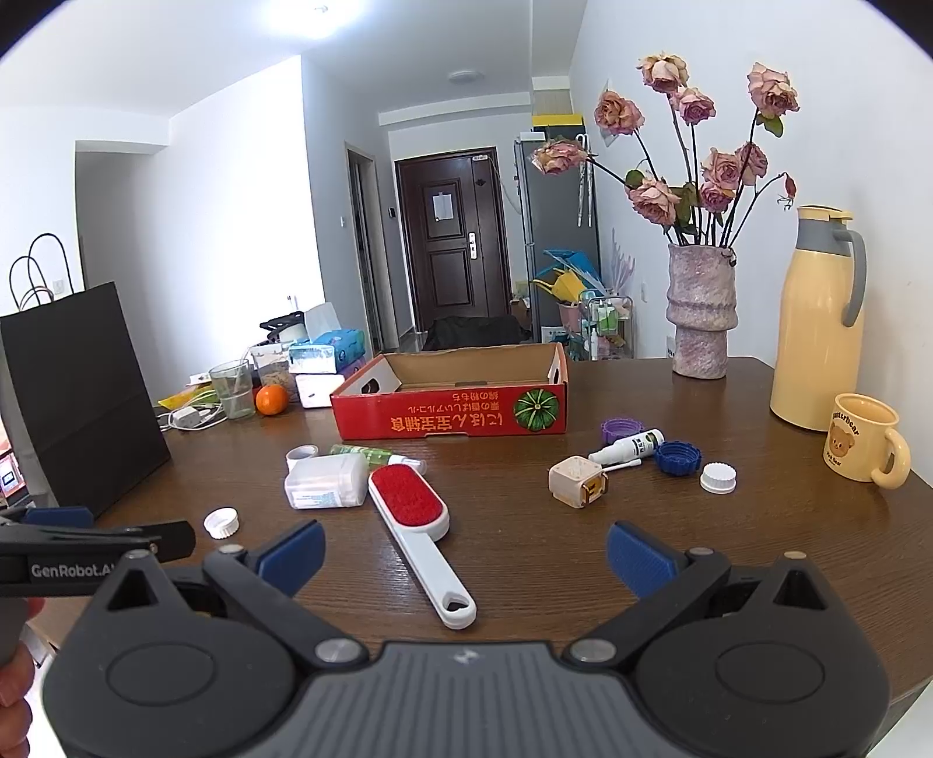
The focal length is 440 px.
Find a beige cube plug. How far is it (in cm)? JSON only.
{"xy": [578, 480], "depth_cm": 39.8}
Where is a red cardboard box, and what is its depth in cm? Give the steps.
Location: (467, 390)
Opposite edges: (331, 396), (566, 387)
Apparent size = sqrt((566 - 331)**2 + (396 - 387)**2) = 235 px
Real size ~ 31.9 cm
Distance from the camera = focal length * real size / apparent size = 440 * 31.9 / 235 = 59.7 cm
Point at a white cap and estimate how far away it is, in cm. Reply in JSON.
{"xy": [717, 480], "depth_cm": 39.0}
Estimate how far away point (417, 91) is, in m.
3.378
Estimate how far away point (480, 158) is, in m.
4.241
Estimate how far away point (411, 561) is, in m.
0.335
